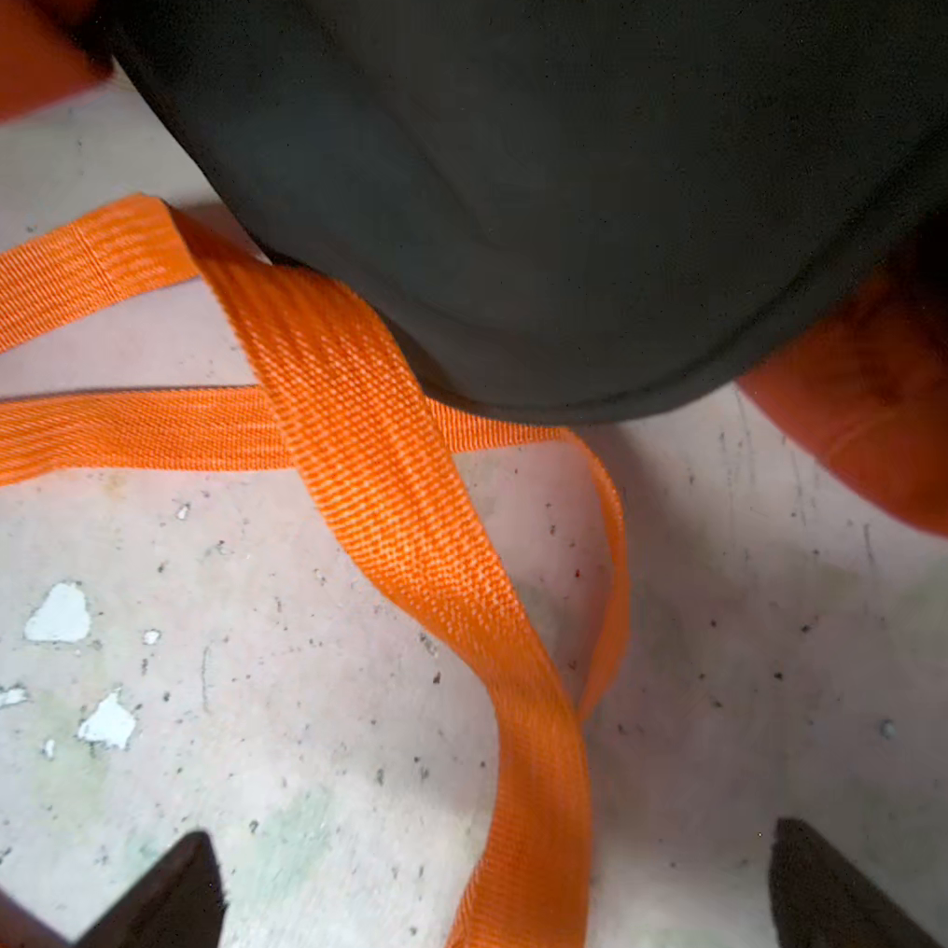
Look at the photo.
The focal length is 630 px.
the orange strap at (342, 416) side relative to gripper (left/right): left
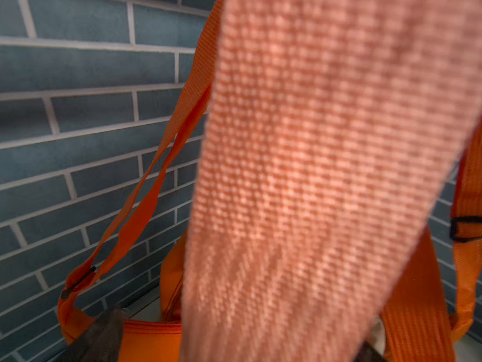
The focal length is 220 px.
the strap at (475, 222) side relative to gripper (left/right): right
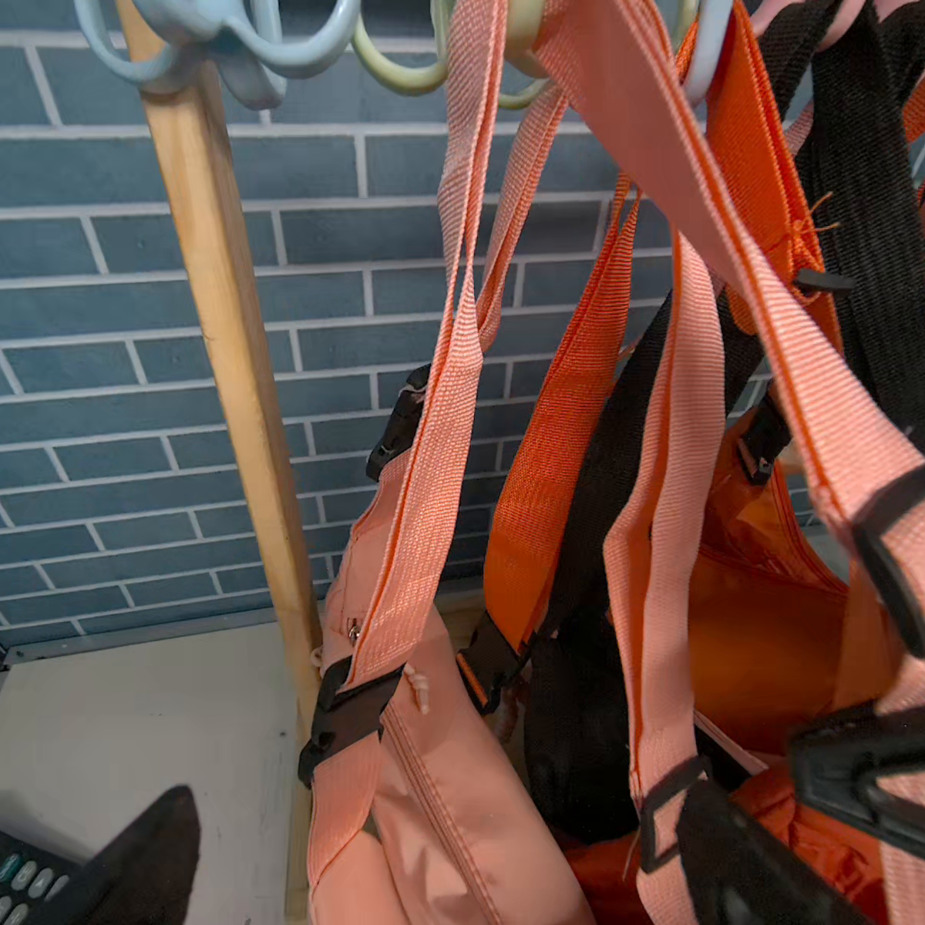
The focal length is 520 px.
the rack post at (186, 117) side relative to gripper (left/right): left
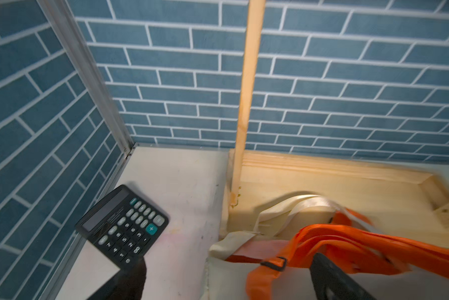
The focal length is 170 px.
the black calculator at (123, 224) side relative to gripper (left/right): left
